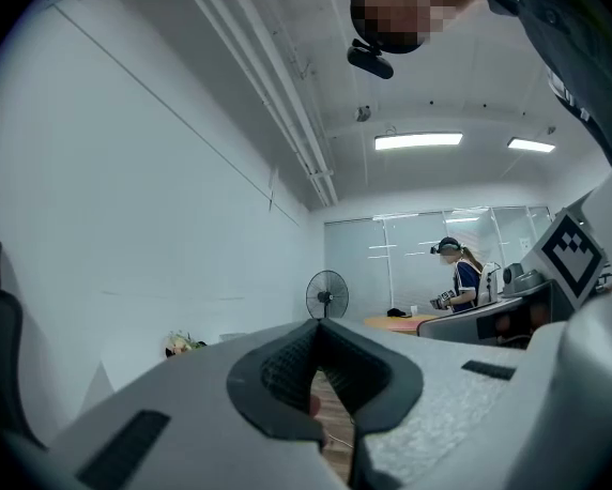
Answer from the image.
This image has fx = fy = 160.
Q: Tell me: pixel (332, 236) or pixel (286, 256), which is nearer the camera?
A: pixel (286, 256)
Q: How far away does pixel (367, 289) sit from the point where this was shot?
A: 2.52 metres
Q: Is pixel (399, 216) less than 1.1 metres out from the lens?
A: no
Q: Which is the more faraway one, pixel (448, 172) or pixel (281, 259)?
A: pixel (448, 172)
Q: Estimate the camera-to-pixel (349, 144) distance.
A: 2.69 metres
